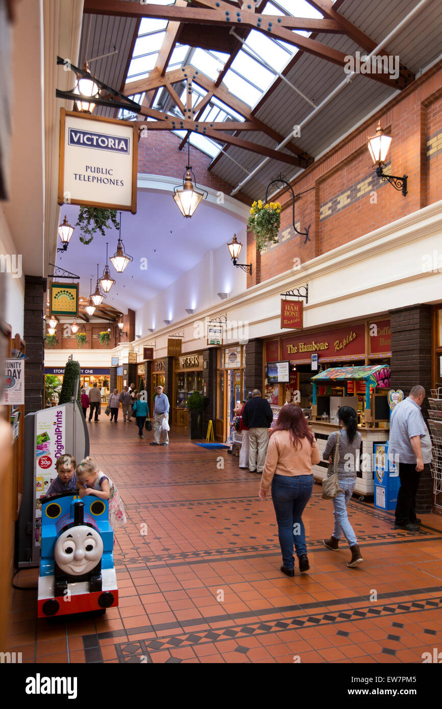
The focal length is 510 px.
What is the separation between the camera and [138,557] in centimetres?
491

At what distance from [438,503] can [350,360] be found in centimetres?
279

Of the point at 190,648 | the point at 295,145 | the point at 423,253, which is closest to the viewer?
the point at 190,648

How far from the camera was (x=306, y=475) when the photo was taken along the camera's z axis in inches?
177

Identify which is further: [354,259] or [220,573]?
[354,259]

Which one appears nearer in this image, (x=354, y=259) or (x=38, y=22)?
(x=38, y=22)

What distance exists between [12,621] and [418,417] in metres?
4.45

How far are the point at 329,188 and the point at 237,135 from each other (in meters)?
2.98

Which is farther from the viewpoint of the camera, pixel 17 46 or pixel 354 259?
pixel 354 259

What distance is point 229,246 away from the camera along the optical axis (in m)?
11.9

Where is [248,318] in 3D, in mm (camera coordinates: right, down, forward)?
(700, -918, 12797)

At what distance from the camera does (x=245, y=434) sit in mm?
10383

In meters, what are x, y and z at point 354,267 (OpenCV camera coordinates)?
(2.17, -1.43, 8.29)

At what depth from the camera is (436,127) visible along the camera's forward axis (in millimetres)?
6684

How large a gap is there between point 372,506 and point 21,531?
4.60 meters

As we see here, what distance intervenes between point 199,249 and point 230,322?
3.68 metres

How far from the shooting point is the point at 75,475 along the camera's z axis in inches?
166

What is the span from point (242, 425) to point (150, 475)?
2096 millimetres

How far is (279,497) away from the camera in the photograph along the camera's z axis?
175 inches

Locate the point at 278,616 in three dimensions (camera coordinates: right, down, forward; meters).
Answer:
(0.41, 1.89, 3.65)

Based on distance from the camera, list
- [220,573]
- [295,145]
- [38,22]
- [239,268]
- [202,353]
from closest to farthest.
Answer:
[38,22] < [220,573] < [295,145] < [239,268] < [202,353]

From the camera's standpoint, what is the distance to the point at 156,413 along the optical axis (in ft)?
46.2

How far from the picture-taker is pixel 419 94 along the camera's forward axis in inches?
272
